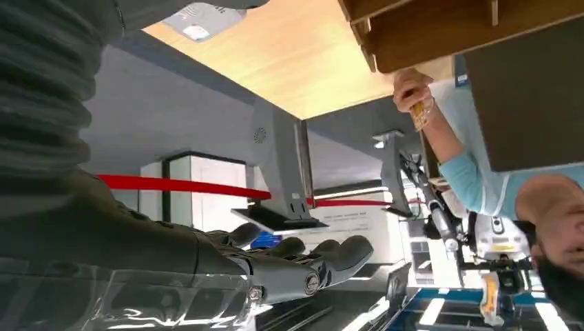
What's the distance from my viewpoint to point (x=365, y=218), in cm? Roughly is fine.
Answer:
797
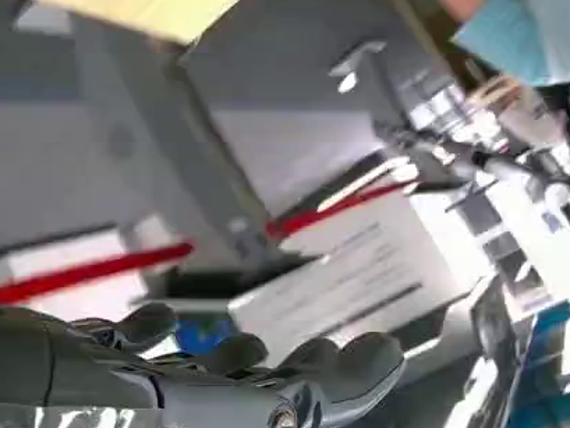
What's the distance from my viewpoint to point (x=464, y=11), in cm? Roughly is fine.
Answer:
89
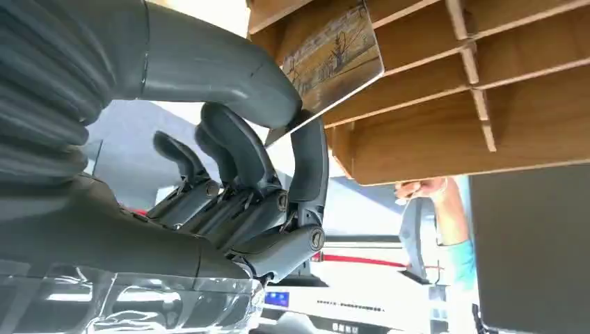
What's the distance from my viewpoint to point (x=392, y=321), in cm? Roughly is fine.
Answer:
719
